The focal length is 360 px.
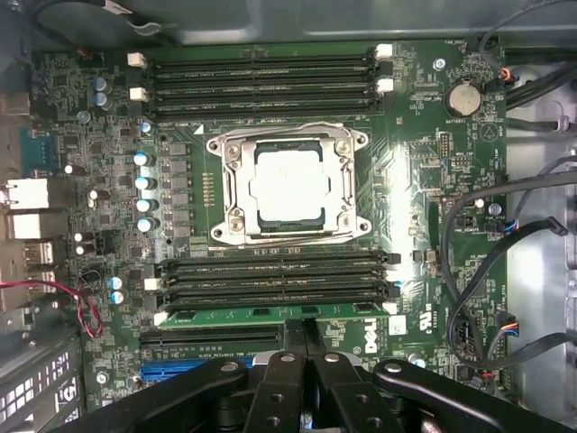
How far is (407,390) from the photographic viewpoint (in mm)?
92

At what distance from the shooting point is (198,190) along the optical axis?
228 millimetres

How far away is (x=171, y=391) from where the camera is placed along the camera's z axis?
0.285 ft

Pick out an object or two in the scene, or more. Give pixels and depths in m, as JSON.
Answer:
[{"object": "ram", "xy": [225, 315], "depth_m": 0.215}, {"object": "white latch", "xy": [390, 308], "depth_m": 0.215}, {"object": "processor socket", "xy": [286, 185], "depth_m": 0.222}]

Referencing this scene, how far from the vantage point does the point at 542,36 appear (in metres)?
0.22

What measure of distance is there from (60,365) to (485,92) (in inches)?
12.40

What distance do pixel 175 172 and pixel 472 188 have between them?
0.633ft

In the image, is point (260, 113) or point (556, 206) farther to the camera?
point (556, 206)

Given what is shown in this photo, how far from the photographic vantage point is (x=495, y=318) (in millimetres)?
236

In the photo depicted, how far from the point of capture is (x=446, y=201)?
0.23 metres

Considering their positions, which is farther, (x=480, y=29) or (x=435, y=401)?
(x=480, y=29)

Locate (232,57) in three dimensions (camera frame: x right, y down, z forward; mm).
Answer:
(-35, -103, 223)

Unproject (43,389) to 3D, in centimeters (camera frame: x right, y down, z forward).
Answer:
(-13.7, 9.5, 19.7)

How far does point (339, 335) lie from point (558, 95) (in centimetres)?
22.1

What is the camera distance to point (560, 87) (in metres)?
0.24

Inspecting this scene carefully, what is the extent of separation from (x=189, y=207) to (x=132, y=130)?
6.1cm

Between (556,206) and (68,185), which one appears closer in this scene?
(68,185)

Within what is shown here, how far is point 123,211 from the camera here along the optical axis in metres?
0.23
